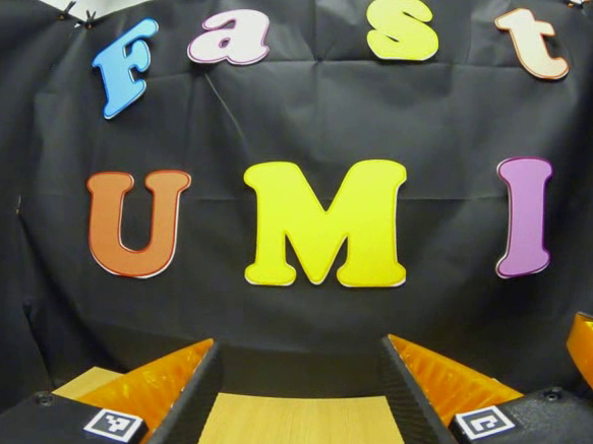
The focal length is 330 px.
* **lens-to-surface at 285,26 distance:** 40 cm
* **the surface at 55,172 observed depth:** 43 cm
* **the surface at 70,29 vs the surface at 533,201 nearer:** The surface at 533,201
